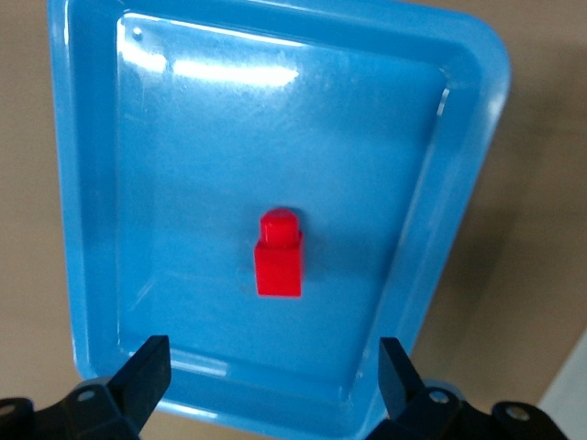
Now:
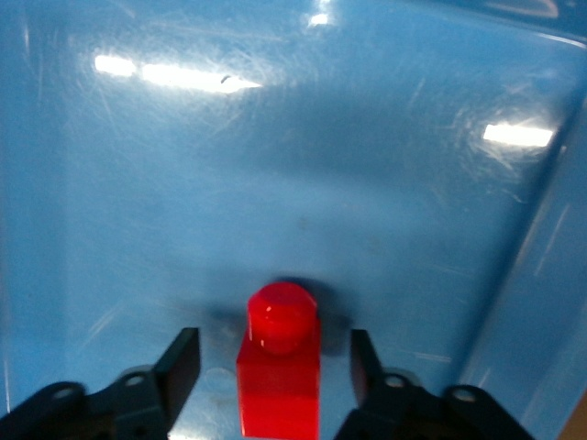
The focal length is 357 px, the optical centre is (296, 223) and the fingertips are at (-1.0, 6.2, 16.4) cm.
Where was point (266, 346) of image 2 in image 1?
[269, 242]
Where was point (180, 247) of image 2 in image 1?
[220, 190]
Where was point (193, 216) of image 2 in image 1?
[227, 172]
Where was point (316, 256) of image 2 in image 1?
[299, 193]
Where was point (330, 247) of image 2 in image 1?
[307, 188]
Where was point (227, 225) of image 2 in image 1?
[247, 176]
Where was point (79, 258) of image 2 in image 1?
[162, 198]
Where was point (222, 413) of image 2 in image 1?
[245, 295]
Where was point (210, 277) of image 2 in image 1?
[238, 208]
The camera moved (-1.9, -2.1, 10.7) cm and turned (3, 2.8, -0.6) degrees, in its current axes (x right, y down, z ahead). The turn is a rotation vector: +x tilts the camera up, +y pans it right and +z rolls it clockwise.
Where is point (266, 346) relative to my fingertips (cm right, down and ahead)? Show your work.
In image 1: (269, 242)
Lens distortion: small
Corrected for the turn = (269, 242) rotated by (-3, -2.8, 0.6) degrees = (251, 261)
Parallax in y = 261 - 346 = -85 px
Pixels from centre = 261 - 223 = 38 px
Depth = (focal length · move down - pixels from centre · move ahead) / parallax = (357 · (-2.1) - 38 · 10.7) / (-85) = (-749.7 - 406.6) / (-85) = -1156.3 / (-85) = 13.6 cm
Right of the camera = (x - centre x) · depth / focal length = (266 - 296) · 13.6 / 357 = -1.1 cm
Down from the camera = (y - centre y) · depth / focal length = (346 - 223) · 13.6 / 357 = 4.7 cm
From the fingertips = (right, down, depth) - fingertips = (-1.1, 4.7, 13.6) - (-1.0, 6.2, 16.4) = (-0.1, -1.5, -2.8) cm
If I closed now, would that point be between the fingertips? maybe
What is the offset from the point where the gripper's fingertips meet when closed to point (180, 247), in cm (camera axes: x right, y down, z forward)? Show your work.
In image 1: (220, 190)
Lens distortion: small
Corrected for the turn = (220, 190) rotated by (-3, -2.8, 0.6) degrees = (202, 208)
Parallax in y = 208 - 247 = -39 px
Pixels from centre = 208 - 223 = -15 px
Depth = (focal length · move down - pixels from centre · move ahead) / parallax = (357 · (-2.1) - (-15) · 10.7) / (-39) = (-749.7 - (-160.5)) / (-39) = -589.2 / (-39) = 15.1 cm
Right of the camera = (x - centre x) · depth / focal length = (180 - 296) · 15.1 / 357 = -4.9 cm
Down from the camera = (y - centre y) · depth / focal length = (247 - 223) · 15.1 / 357 = 1.0 cm
From the fingertips = (right, down, depth) - fingertips = (-4.9, 1.0, 15.1) - (-1.0, 6.2, 16.4) = (-3.9, -5.2, -1.3) cm
If I closed now, would that point be between the fingertips? no
